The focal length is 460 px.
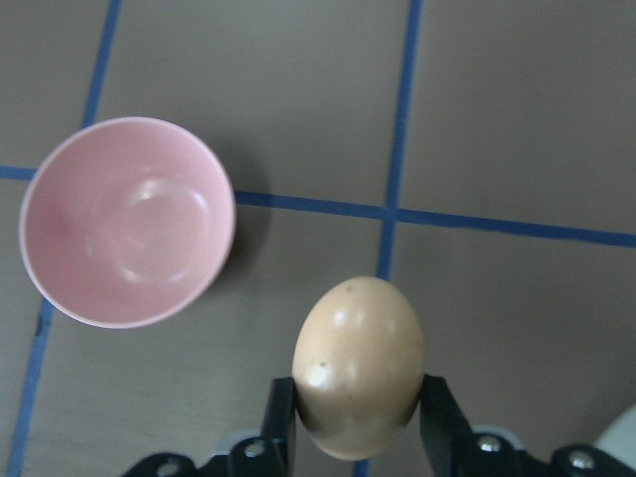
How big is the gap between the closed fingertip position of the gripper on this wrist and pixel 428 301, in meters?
0.173

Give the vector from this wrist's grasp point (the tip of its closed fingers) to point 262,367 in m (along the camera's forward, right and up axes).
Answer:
(0.159, -0.053, -0.032)

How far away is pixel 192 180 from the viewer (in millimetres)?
317

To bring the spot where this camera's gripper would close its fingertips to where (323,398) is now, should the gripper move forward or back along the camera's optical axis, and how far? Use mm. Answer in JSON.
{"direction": "back", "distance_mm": 22}

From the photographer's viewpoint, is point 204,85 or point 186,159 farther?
point 204,85

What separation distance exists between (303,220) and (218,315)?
9.1cm

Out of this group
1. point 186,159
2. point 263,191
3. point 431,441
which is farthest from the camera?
point 263,191

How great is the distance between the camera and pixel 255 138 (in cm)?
34.0

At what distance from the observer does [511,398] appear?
0.312 m

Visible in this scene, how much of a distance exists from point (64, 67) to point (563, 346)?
42.1 centimetres

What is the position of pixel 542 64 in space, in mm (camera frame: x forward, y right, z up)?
(341, 163, 129)

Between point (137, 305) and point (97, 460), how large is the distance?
0.116 metres

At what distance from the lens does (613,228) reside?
32.4cm

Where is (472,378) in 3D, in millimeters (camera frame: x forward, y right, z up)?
(314, 103, -96)

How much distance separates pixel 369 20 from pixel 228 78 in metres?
0.116

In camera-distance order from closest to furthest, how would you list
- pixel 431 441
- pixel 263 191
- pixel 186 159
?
pixel 431 441, pixel 186 159, pixel 263 191

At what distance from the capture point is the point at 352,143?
338 mm

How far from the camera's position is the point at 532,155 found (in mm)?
332

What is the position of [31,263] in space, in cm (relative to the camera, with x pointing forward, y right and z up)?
(27.2, -17.3, -1.6)

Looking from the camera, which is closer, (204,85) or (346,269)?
(346,269)

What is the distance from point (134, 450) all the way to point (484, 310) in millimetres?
260

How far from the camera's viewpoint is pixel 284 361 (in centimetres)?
32.0

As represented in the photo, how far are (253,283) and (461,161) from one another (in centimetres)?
17.4

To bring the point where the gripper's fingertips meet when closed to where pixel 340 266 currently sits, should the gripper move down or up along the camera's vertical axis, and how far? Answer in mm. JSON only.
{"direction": "up", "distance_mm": 38}

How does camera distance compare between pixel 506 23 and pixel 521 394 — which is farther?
pixel 506 23

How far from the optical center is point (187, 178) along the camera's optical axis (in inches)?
12.50

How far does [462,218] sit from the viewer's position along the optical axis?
328mm
